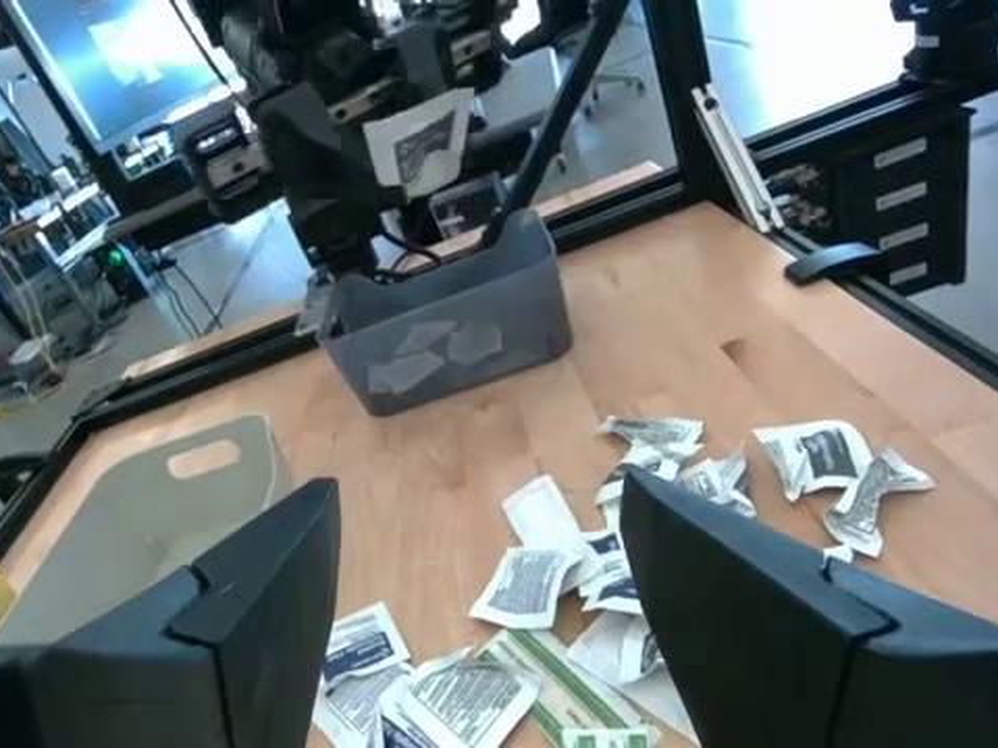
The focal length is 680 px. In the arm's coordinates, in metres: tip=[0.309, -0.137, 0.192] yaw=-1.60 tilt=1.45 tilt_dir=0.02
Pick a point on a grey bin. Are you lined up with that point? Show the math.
Grey bin: pixel (423, 335)
Where the gripper would land if lowered vertically: below the image
Error right in the image ≈ -0.050 m
Error up in the image ≈ 0.380 m
Image right, in the arm's axes = (cos(yaw), sin(yaw)) = (cos(-1.60), sin(-1.60)) = (-0.029, -1.000)
Image up, in the arm's axes = (-sin(yaw), cos(yaw)) = (1.000, -0.029)
Move = error right × image right + error up × image up = -0.050 × (-0.029, -1.000) + 0.380 × (1.000, -0.029) = (0.381, 0.039) m
Goal = tip + move = (0.309, -0.137) + (0.381, 0.039) = (0.690, -0.098) m
Distance to move = √(0.381² + 0.039²) = 0.383 m
Lined up (within 0.02 m)? 0.383 ≥ 0.02, so no
